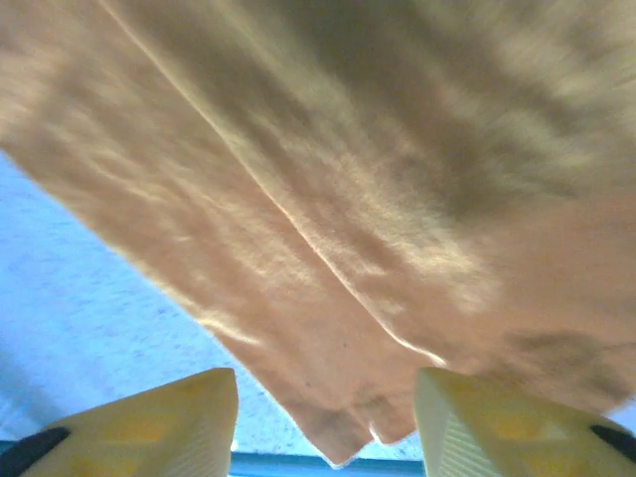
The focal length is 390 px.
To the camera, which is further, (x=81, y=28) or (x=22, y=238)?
(x=22, y=238)

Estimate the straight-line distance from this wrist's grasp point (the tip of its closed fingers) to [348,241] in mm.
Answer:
55

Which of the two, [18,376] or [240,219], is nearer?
[240,219]

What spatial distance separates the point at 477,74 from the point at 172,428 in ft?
0.325

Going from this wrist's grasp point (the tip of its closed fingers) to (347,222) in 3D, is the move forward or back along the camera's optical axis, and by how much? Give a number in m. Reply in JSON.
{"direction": "forward", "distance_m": 0.036}

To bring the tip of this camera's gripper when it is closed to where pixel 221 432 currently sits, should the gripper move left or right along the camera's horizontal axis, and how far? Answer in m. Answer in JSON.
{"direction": "left", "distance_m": 0.022}

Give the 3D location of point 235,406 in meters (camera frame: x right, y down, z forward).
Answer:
(-0.020, 0.040, 0.093)

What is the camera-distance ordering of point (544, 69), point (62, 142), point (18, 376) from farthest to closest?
point (18, 376) → point (62, 142) → point (544, 69)

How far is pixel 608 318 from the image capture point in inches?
4.88

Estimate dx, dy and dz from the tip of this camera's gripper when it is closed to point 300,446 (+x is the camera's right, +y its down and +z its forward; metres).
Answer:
(-0.013, 0.094, 0.150)

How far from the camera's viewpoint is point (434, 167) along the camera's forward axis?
0.360 feet

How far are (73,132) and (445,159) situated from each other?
0.420ft

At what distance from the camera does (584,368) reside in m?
0.139

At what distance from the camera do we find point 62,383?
28.8 cm

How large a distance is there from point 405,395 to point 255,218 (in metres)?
0.108

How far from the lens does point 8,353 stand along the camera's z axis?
28.2 cm

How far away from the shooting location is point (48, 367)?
0.277 m

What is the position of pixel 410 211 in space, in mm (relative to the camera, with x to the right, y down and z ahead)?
(28, -10, 120)

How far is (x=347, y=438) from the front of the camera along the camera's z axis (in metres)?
0.219

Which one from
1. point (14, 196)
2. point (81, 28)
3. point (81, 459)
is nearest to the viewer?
point (81, 459)

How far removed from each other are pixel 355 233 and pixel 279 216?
2.7 cm

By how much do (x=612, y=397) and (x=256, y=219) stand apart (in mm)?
148

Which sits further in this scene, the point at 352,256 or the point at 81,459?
the point at 352,256

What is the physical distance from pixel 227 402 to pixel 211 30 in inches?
3.72

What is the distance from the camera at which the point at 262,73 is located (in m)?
0.107

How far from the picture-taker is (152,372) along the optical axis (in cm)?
23.5

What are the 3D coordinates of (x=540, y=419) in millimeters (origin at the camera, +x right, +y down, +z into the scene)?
(38, 31, 67)
